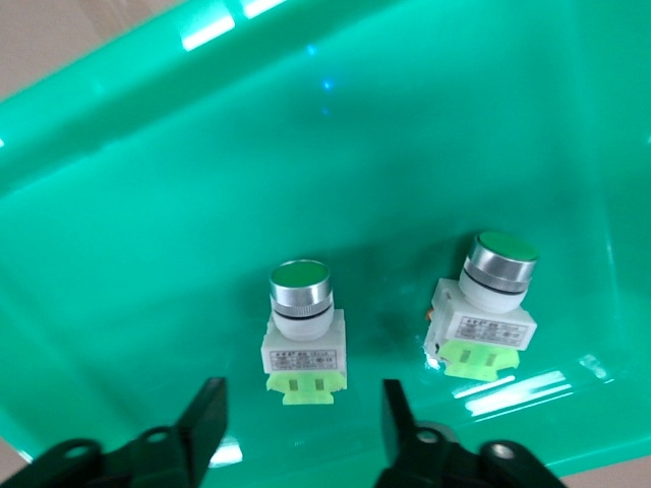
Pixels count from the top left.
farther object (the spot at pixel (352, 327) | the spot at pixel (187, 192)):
the spot at pixel (352, 327)
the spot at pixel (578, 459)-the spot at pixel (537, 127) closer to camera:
the spot at pixel (537, 127)
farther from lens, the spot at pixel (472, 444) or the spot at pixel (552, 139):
the spot at pixel (472, 444)
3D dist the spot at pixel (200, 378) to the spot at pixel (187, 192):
10.8 cm
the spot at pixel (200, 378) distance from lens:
21.9 cm
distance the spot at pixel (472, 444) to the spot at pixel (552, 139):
16.7 cm
